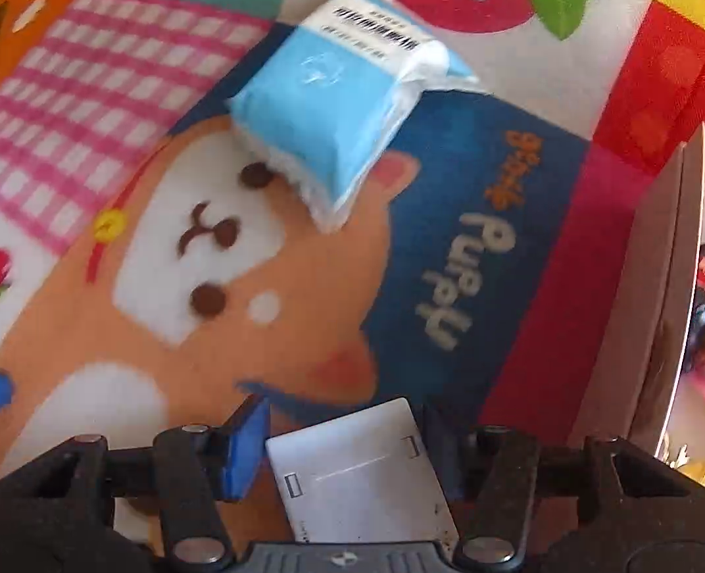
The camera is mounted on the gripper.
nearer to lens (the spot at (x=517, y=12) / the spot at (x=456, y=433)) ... The spot at (x=456, y=433).
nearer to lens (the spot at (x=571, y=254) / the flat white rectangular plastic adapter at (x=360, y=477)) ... The flat white rectangular plastic adapter at (x=360, y=477).
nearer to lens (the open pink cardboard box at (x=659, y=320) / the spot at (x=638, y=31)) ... The open pink cardboard box at (x=659, y=320).
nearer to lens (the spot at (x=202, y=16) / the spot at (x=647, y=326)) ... The spot at (x=647, y=326).
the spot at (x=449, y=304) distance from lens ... 7.7 inches.
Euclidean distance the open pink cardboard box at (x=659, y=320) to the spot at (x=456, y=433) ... 3.4 inches.
